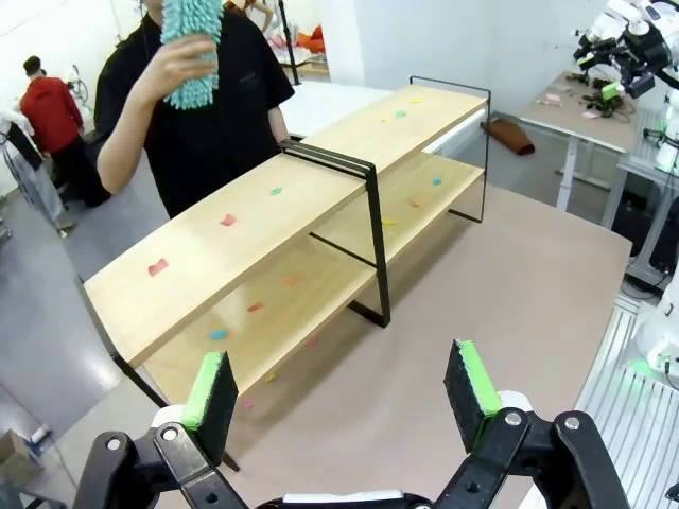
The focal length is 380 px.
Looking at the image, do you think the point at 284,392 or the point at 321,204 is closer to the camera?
the point at 321,204

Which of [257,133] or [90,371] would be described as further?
[90,371]

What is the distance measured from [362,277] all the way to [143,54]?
0.698 metres

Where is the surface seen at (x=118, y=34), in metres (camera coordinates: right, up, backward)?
(-2.859, 2.895, -3.743)

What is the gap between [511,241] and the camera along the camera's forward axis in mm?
896

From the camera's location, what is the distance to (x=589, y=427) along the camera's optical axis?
0.271ft

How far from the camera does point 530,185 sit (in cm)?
265.5

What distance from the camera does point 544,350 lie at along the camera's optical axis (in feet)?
2.164

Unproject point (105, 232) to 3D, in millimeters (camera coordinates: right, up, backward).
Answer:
(-2016, 234, -2867)

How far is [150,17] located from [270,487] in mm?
1013

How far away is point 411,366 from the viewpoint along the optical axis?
68.9 cm

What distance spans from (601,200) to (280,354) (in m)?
2.849

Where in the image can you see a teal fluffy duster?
[192,23]

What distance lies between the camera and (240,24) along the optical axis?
0.905m

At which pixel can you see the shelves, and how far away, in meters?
(266, 212), 0.512 meters

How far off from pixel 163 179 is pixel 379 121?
607 millimetres

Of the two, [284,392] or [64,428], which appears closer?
[284,392]

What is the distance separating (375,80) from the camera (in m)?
2.093

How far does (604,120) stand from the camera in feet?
5.221
